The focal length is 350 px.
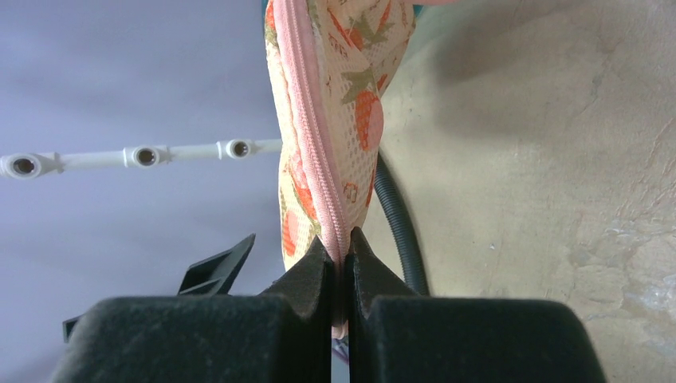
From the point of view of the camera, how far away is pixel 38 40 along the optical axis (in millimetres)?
636

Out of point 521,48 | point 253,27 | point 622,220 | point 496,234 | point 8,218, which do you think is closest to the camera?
point 622,220

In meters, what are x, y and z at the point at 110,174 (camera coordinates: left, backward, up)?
(0.480, -0.703, 0.047)

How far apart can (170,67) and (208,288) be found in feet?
2.151

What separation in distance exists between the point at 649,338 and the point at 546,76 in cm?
19.9

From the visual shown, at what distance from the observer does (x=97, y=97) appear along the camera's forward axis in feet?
2.242

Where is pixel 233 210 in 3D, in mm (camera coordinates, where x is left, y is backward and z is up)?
(263, -822, -30)

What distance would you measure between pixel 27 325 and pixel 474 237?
32.68 inches

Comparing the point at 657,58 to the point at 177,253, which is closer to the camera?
the point at 657,58

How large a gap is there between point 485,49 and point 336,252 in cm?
29.0

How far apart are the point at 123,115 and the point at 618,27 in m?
0.800

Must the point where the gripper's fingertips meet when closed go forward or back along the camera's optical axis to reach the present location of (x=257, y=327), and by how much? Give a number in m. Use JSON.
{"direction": "back", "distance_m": 0.117}

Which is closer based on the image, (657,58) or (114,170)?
(657,58)

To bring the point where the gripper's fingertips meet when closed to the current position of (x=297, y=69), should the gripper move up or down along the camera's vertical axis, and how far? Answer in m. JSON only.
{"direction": "up", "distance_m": 0.054}

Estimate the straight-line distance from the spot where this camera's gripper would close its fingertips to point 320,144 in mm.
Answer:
51

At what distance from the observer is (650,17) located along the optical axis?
211mm

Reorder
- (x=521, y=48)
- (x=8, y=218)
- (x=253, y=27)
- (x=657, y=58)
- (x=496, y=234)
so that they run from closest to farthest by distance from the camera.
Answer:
(x=657, y=58) → (x=521, y=48) → (x=496, y=234) → (x=8, y=218) → (x=253, y=27)

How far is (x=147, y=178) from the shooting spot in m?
0.734

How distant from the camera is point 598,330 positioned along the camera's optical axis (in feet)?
0.843

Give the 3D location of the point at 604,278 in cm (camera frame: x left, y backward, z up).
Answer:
(-19.0, -24.9, -5.9)

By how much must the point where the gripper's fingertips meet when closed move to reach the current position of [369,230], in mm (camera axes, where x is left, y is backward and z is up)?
(-40, -386, -35)

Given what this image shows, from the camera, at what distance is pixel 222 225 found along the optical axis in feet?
2.670

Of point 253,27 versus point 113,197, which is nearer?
point 113,197

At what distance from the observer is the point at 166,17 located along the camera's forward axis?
72.5 cm

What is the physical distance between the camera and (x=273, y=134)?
853 millimetres

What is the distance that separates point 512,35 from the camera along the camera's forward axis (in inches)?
11.46

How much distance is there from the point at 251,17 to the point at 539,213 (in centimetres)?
77.3
